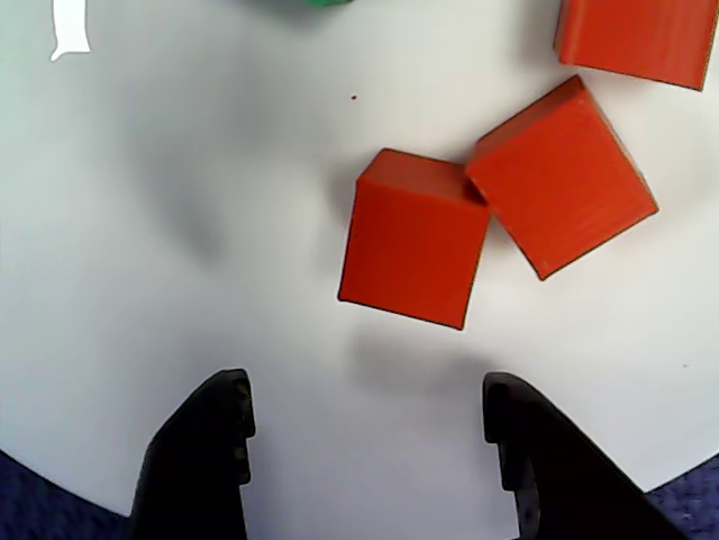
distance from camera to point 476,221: 9 cm
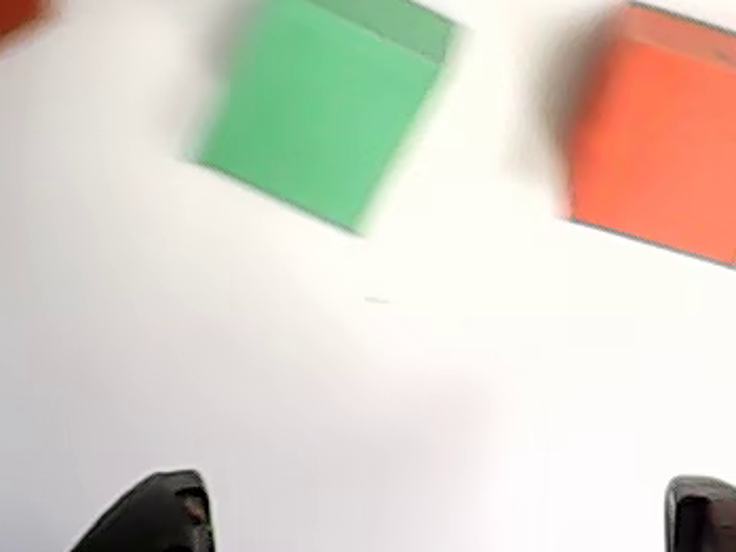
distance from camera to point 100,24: 14 cm
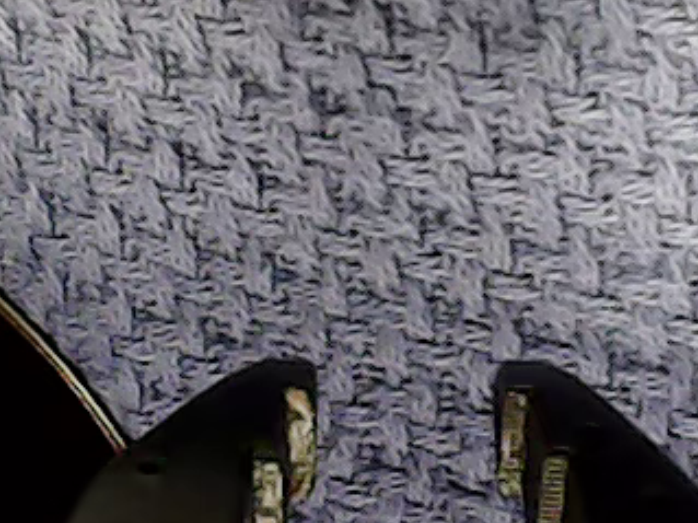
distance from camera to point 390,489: 15 cm
